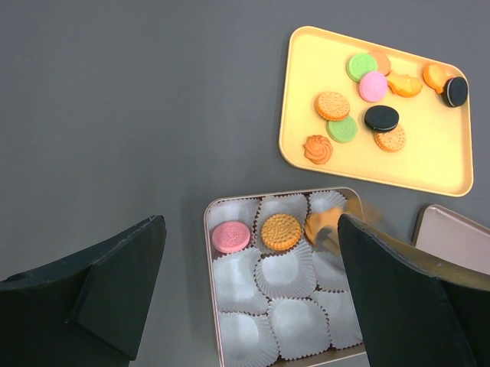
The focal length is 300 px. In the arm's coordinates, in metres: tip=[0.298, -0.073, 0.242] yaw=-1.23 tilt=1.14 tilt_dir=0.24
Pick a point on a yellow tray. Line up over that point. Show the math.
Yellow tray: at (434, 162)
Going straight down, the gripper lands at: (213, 245)
Error right in the picture ≈ 0.332 m
Error up in the picture ≈ 0.128 m
Picture right, in the arm's axes = (cos(yaw), sin(yaw)) = (cos(-1.23), sin(-1.23)) = (0.334, -0.942)
Picture up, in the arm's axes = (-sin(yaw), cos(yaw)) = (0.942, 0.334)
Move = error right * picture right + error up * picture up = 0.332 * (0.334, -0.942) + 0.128 * (0.942, 0.334) = (0.231, -0.270) m
Target = tip + move = (0.298, -0.073) + (0.231, -0.270) = (0.529, -0.343) m
Distance to move = sqrt(0.231^2 + (-0.270)^2) = 0.355 m
Already lined up (within 0.02 m)? 0.355 >= 0.02, so no
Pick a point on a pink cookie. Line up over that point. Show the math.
Pink cookie: at (373, 87)
Going straight down, the gripper lands at: (213, 245)
Error right in the picture ≈ 0.227 m
Error up in the picture ≈ 0.231 m
Picture right, in the arm's axes = (cos(yaw), sin(yaw)) = (cos(-1.23), sin(-1.23)) = (0.334, -0.942)
Picture up, in the arm's axes = (-sin(yaw), cos(yaw)) = (0.942, 0.334)
Move = error right * picture right + error up * picture up = 0.227 * (0.334, -0.942) + 0.231 * (0.942, 0.334) = (0.293, -0.137) m
Target = tip + move = (0.298, -0.073) + (0.293, -0.137) = (0.591, -0.210) m
Distance to move = sqrt(0.293^2 + (-0.137)^2) = 0.323 m
Already lined up (within 0.02 m)? 0.323 >= 0.02, so no
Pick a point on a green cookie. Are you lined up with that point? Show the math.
Green cookie: at (342, 130)
Going straight down, the gripper lands at: (213, 245)
Error right in the picture ≈ 0.177 m
Error up in the picture ≈ 0.161 m
Picture right, in the arm's axes = (cos(yaw), sin(yaw)) = (cos(-1.23), sin(-1.23)) = (0.334, -0.942)
Picture up, in the arm's axes = (-sin(yaw), cos(yaw)) = (0.942, 0.334)
Move = error right * picture right + error up * picture up = 0.177 * (0.334, -0.942) + 0.161 * (0.942, 0.334) = (0.211, -0.113) m
Target = tip + move = (0.298, -0.073) + (0.211, -0.113) = (0.509, -0.186) m
Distance to move = sqrt(0.211^2 + (-0.113)^2) = 0.239 m
Lined up (within 0.02 m)? 0.239 >= 0.02, so no
